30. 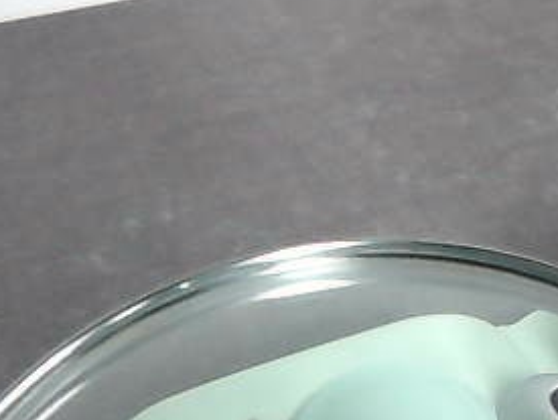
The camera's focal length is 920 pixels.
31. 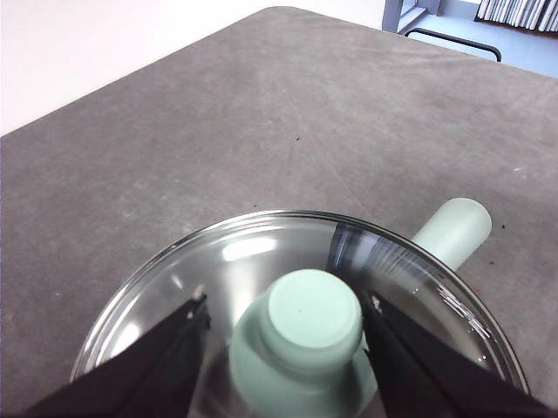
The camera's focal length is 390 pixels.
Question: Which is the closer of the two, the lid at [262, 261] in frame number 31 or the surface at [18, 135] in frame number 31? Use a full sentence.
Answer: Comparing how far the lid at [262, 261] in frame number 31 and the surface at [18, 135] in frame number 31 are from the camera, the nearer is the lid at [262, 261] in frame number 31.

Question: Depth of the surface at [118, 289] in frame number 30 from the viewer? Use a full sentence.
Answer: The surface at [118, 289] in frame number 30 lies at roughly 47.9 cm from the camera.

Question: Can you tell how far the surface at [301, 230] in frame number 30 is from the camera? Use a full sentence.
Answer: The camera is separated from the surface at [301, 230] in frame number 30 by 50.9 cm.

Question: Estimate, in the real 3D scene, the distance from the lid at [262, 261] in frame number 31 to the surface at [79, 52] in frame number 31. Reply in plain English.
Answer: Straight-line distance, the lid at [262, 261] in frame number 31 to the surface at [79, 52] in frame number 31: 47.1 cm.

